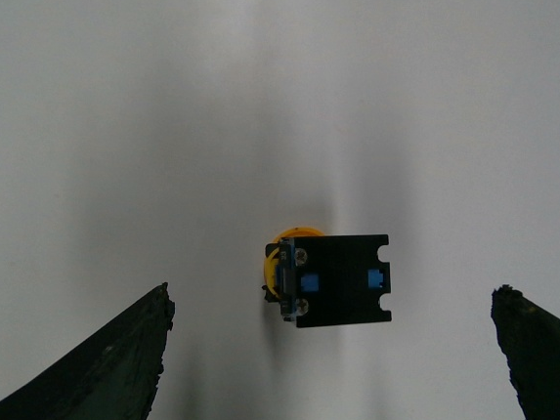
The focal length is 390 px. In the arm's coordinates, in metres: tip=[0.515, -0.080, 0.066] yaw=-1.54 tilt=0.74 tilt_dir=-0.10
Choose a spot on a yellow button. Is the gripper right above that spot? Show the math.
Yellow button: at (340, 279)
Going straight down, the gripper lands at: (313, 302)
Error right in the picture ≈ 0.008 m
Error up in the picture ≈ 0.008 m
Picture right, in the arm's axes = (cos(yaw), sin(yaw)) = (cos(-1.54), sin(-1.54)) = (0.031, -1.000)
Picture up, in the arm's axes = (-sin(yaw), cos(yaw)) = (1.000, 0.031)
Move = error right · picture right + error up · picture up = 0.008 · (0.031, -1.000) + 0.008 · (1.000, 0.031) = (0.008, -0.008) m
New position = tip + move = (0.515, -0.080) + (0.008, -0.008) = (0.523, -0.088) m
Length of the move = √(0.008² + (-0.008)²) = 0.011 m
Lined up (within 0.02 m)? 0.011 < 0.02, so yes
